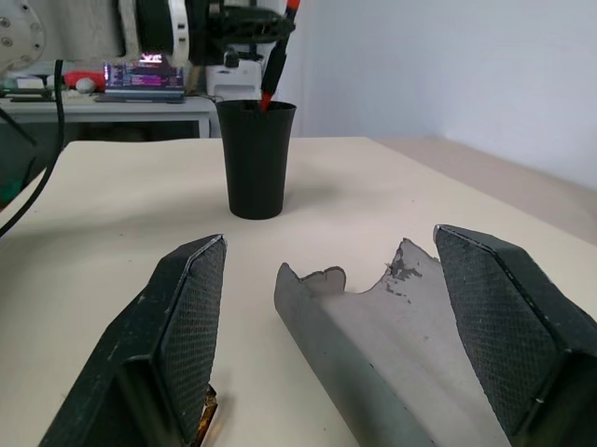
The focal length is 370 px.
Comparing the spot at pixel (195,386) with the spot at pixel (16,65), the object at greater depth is the spot at pixel (16,65).
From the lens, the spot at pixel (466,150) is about 76.0 cm away.
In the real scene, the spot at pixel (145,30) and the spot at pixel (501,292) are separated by 30.4 cm, point to point.
